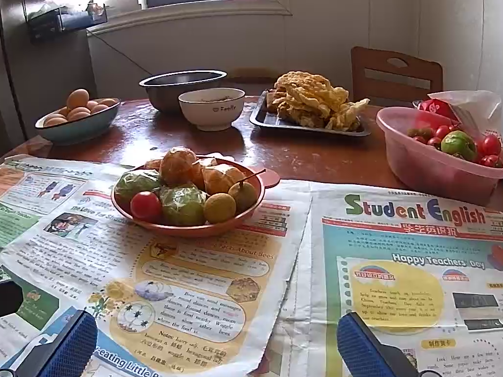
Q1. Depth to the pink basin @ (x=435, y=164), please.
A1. 25.9cm

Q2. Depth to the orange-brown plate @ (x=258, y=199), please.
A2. 26.3cm

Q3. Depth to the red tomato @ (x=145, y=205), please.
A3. 25.2cm

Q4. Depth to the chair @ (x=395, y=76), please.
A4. 93.5cm

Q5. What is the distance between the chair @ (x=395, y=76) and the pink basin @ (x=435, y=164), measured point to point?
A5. 100.1cm

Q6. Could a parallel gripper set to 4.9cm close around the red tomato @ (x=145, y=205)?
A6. Yes

